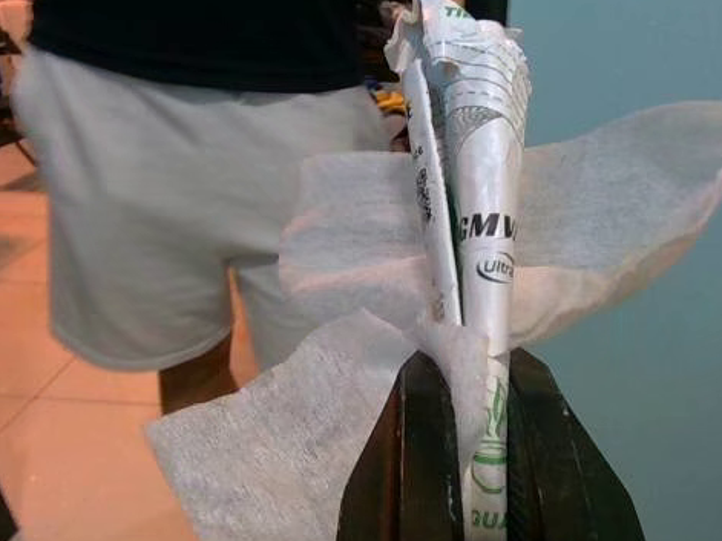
Question: Give me the range from the camera to the point at [532, 192].
(1) 126 millimetres
(2) 265 millimetres
(3) 182 millimetres
(4) 384 millimetres
Answer: 1

Question: Is the point at [114, 189] nearer the camera than the folded wrapper at [471, 229], or is it the reverse?
(1) the folded wrapper at [471, 229]
(2) the point at [114, 189]
Answer: 1

Question: is the point at [78, 29] closer than 1000 millimetres to the camera
(1) Yes
(2) No
Answer: 1

Question: Let me know the depth of the point at [344, 397].
(1) 192 millimetres
(2) 316 millimetres
(3) 519 millimetres
(4) 117 millimetres
Answer: 4

Question: How much deeper does the point at [624, 193] sit in the image than the point at [419, 451]?
(1) 23 millimetres
(2) 91 millimetres
(3) 46 millimetres
Answer: 3

Question: Check whether the distance from the camera to the point at [101, 36] exceeds 400 millimetres.
(1) Yes
(2) No
Answer: 1

